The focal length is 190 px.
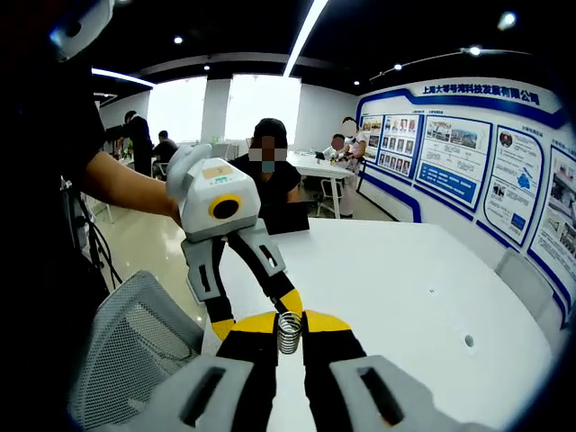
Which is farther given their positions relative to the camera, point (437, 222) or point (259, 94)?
point (259, 94)

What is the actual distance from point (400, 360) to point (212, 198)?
40.7cm

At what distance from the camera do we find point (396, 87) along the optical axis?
2468 mm

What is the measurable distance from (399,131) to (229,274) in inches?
136.03

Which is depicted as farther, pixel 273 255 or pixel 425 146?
pixel 425 146

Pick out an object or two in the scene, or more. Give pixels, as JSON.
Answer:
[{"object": "spring", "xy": [288, 332]}]

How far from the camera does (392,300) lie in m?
0.401

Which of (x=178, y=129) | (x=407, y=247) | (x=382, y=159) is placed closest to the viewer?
(x=407, y=247)

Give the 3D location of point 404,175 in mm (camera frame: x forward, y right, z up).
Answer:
(2636, 1842, 763)

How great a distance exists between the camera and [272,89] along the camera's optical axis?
3.727m

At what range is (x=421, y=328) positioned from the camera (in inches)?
12.22

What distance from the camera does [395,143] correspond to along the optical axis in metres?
2.789

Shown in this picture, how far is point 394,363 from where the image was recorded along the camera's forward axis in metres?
0.244

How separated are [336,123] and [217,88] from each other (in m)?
3.107

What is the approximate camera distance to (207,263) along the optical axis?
6.48 inches

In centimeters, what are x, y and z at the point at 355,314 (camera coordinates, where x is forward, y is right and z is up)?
(36.3, 13.8, -20.0)

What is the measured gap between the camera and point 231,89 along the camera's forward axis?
3.574 meters

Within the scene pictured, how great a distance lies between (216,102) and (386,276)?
4.861 m
